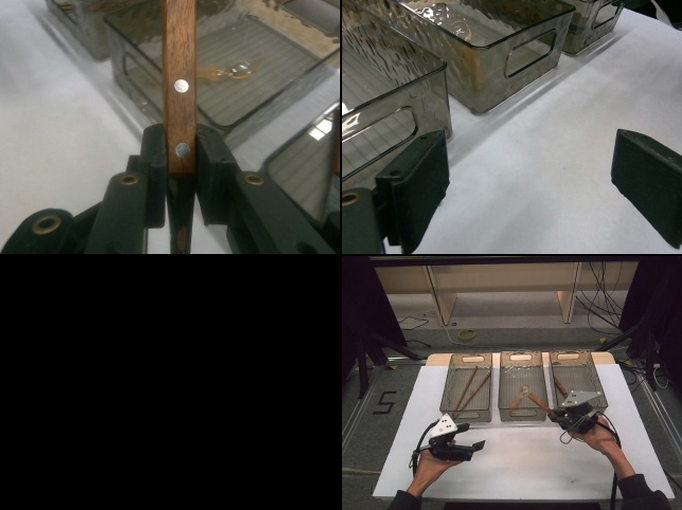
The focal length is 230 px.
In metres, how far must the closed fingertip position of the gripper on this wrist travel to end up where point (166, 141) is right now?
0.026

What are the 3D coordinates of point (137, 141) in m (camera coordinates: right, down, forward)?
(-0.032, 0.014, 0.224)

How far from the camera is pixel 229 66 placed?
0.296m

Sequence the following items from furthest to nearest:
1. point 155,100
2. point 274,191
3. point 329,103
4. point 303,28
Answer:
point 303,28
point 329,103
point 155,100
point 274,191

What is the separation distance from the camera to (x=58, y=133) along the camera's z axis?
0.219m

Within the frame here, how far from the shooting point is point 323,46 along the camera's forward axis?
0.317 m

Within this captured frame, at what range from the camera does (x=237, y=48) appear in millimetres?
319

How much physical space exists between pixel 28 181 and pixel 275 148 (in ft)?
0.760

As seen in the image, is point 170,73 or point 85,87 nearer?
point 170,73

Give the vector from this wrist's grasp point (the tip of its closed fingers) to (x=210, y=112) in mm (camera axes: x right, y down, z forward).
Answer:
(41, -22, 138)

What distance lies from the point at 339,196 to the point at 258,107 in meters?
0.121

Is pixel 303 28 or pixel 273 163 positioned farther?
pixel 303 28

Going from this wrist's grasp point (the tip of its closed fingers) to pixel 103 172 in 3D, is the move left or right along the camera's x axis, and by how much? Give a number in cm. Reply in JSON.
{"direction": "left", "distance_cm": 6.2}

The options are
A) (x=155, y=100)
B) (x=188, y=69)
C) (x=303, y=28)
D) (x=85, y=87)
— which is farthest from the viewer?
(x=303, y=28)

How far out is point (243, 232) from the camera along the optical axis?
64 millimetres

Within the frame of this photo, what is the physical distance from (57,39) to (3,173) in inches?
7.38

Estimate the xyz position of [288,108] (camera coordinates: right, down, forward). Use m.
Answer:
(0.133, -0.021, 0.267)

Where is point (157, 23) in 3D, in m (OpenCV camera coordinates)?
(-0.014, -0.113, 0.252)

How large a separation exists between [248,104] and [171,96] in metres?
0.199

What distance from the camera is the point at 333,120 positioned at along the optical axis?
263 millimetres

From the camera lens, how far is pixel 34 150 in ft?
0.675

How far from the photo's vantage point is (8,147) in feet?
0.671

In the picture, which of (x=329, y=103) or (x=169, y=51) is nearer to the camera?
(x=169, y=51)

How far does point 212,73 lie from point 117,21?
4.64 inches

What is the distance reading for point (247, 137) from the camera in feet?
0.746

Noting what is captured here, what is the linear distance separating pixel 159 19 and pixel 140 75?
0.082 m

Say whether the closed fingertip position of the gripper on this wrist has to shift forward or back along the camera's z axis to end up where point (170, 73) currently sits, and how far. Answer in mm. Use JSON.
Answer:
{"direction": "back", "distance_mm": 29}
